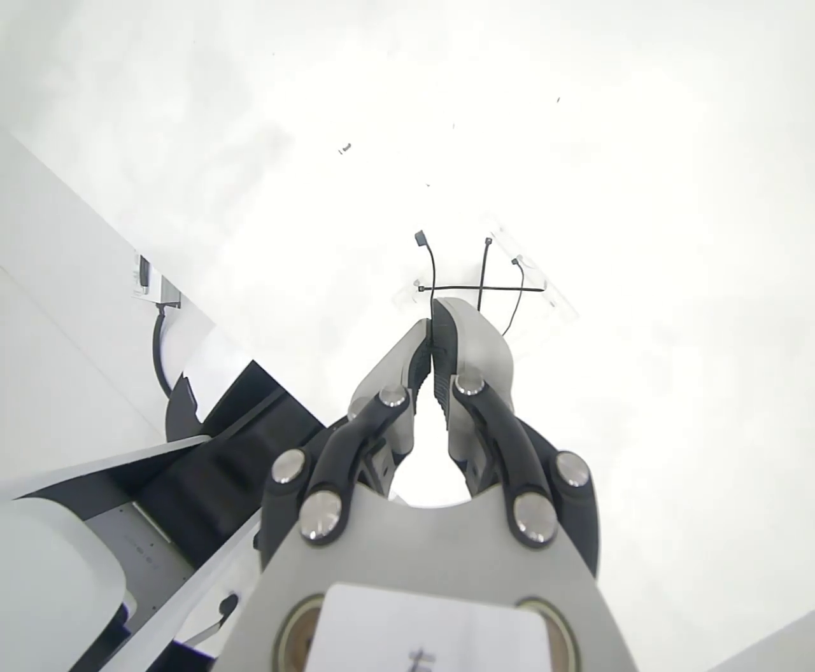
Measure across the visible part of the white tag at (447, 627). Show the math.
Actual span ≈ 3.5 cm
Opposite edges: (317, 627), (545, 627)
Apparent span = 545 − 317 = 228 px
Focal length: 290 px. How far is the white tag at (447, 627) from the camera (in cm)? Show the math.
Distance from the camera = focal length × actual span / apparent span = 290 × 3.5 / 228 = 4.5 cm
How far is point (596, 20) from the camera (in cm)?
19.7
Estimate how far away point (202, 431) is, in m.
0.673
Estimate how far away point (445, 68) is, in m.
0.218
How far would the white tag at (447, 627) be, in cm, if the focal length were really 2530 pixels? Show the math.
Distance from the camera = focal length × actual span / apparent span = 2530 × 3.5 / 228 = 38.8 cm
